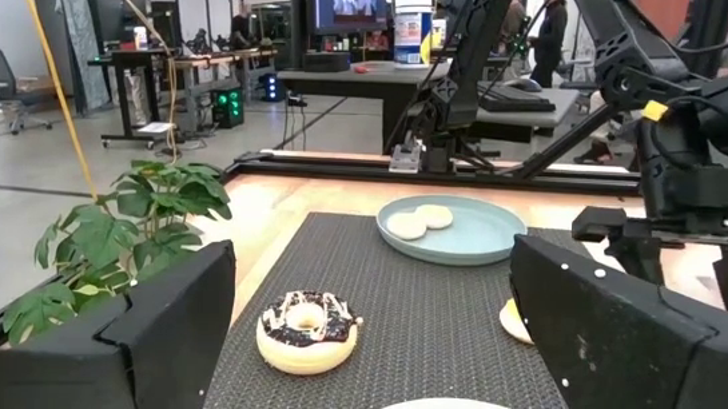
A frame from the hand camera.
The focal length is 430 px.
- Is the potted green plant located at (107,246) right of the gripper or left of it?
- left
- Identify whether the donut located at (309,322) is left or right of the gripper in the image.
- left
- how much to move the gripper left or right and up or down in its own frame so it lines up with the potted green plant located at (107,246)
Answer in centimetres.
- left: 19.0 centimetres, down: 11.9 centimetres
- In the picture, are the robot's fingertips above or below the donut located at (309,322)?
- above
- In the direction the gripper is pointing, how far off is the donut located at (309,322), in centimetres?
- 19.3 centimetres
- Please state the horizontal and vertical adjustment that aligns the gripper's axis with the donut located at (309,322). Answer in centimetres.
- left: 2.8 centimetres, down: 18.0 centimetres
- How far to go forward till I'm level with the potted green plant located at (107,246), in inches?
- 8.2 inches
